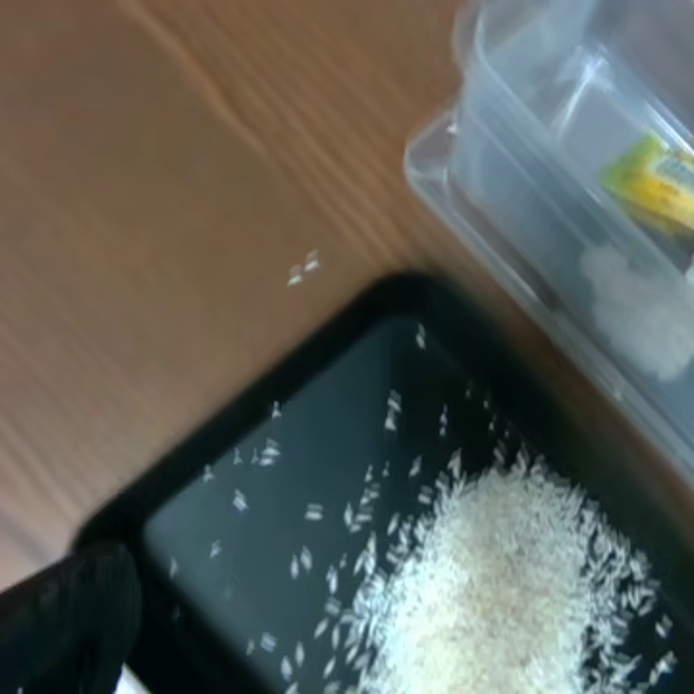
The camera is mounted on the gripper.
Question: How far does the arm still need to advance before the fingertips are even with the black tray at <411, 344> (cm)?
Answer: 20 cm

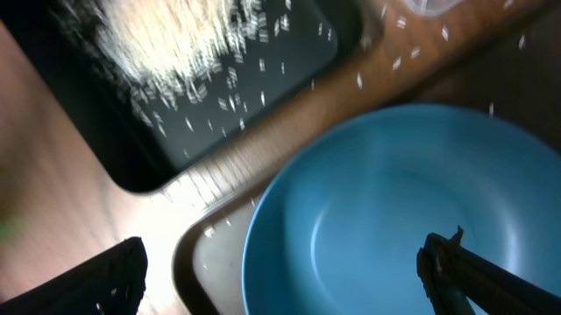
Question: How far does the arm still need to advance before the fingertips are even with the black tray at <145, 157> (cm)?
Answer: 12 cm

